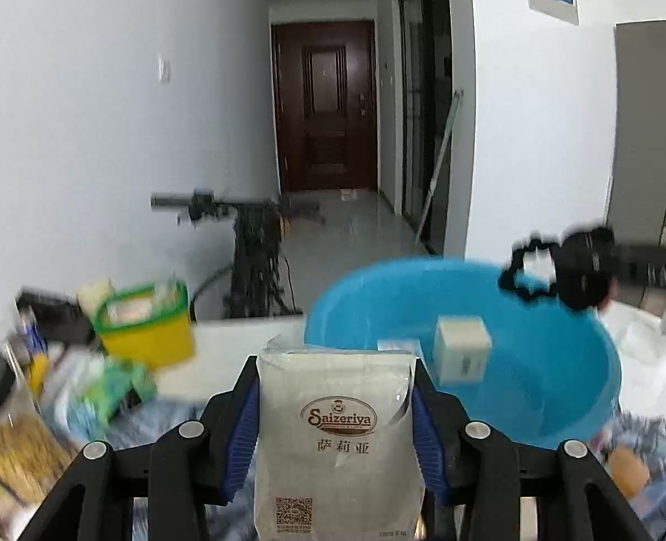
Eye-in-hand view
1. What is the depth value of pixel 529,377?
0.4 metres
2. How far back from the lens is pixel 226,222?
1.9 metres
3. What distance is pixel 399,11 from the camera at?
2.5 metres
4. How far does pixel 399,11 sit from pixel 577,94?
2.0 metres
